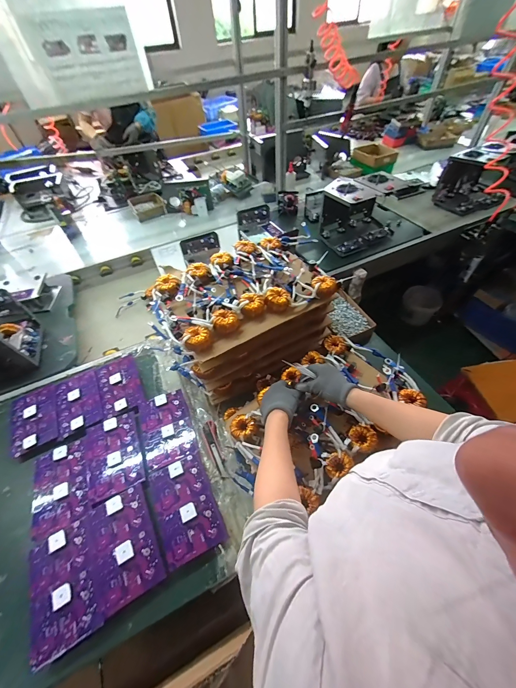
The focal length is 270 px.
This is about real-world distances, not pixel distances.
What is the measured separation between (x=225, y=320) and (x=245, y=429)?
25.5 centimetres

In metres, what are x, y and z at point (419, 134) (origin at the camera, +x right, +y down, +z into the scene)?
(1.253, -1.628, 2.112)

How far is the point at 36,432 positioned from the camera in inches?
29.58

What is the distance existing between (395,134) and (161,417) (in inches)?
101.14

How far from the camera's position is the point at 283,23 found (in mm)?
967

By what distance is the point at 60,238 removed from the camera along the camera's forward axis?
1.413m

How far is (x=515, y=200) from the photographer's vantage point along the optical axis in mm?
1468

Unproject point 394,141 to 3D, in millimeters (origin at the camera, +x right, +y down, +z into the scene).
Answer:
(1031, -1525, 2054)

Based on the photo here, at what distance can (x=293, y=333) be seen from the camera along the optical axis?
74.9 centimetres

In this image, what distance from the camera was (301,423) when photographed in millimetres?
643

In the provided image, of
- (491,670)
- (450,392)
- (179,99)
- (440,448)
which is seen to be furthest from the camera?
(179,99)

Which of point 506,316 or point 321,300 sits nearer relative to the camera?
point 321,300

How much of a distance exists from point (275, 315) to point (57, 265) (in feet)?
4.268

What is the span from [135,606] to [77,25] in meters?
1.470

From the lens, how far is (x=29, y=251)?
1357 millimetres

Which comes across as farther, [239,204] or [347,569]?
[239,204]

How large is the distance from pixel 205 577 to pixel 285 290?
65.8cm

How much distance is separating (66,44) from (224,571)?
1.464 metres

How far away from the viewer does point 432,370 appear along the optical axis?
1.832m

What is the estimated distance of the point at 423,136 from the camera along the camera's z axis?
213.5 cm

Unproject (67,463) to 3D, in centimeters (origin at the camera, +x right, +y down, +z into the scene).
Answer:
(-48.5, 30.5, 69.3)

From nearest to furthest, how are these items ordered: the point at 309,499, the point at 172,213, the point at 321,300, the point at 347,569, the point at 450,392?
the point at 347,569
the point at 309,499
the point at 321,300
the point at 450,392
the point at 172,213

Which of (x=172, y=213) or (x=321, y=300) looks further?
(x=172, y=213)
